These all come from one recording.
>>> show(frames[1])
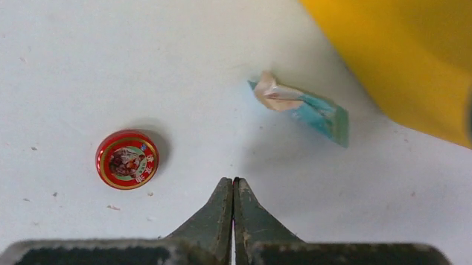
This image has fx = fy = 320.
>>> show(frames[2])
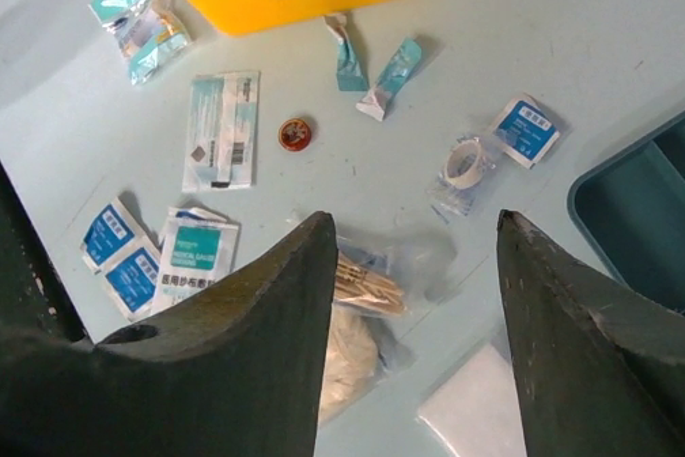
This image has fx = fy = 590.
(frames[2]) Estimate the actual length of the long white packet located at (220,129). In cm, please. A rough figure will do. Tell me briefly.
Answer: I'd guess 10 cm.
